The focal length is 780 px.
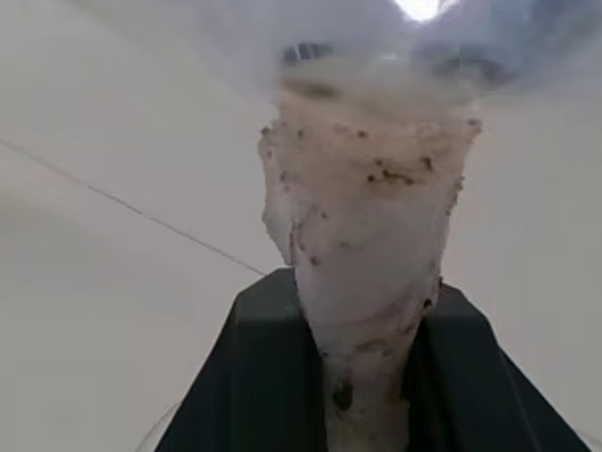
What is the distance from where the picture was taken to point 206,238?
289 mm

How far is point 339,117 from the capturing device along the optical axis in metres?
0.062

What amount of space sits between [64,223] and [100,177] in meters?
0.033

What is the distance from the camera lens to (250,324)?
0.075 metres

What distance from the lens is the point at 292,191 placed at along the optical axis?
66 mm

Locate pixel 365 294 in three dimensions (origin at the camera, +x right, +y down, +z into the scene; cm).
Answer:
(0.6, 0.6, 6.9)

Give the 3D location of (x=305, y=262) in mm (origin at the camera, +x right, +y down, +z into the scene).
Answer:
(0, 3, 69)

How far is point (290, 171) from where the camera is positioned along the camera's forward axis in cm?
6.6

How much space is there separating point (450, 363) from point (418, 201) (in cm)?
1.7

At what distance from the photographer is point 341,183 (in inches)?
2.51

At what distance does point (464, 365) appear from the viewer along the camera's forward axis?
0.073 m

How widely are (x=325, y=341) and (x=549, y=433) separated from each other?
2.1 centimetres

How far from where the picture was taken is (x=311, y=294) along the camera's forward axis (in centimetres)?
7.1

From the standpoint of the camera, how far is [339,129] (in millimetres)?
62

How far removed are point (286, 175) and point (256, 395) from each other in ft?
0.063

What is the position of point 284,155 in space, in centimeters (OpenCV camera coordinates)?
(-0.1, -0.6, 6.5)
